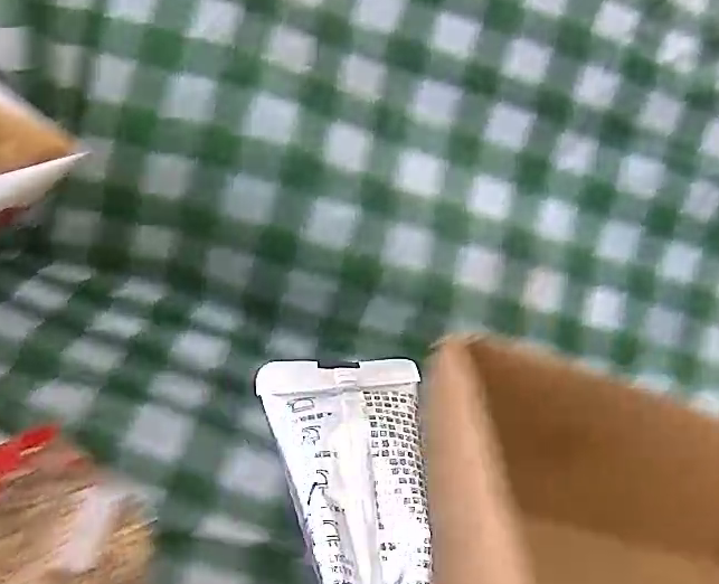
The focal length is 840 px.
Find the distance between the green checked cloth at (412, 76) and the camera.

It's 63.2 cm away.

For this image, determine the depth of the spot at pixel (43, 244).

Depth: 61.4 cm.

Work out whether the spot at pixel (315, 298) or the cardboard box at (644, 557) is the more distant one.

It's the spot at pixel (315, 298).

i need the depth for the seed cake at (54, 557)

That's 31.1 cm.

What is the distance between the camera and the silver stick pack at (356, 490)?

Depth: 15.1 cm.

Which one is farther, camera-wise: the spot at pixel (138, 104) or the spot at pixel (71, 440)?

My answer is the spot at pixel (138, 104).

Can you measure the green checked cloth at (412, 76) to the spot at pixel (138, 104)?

Around 20.8 cm.

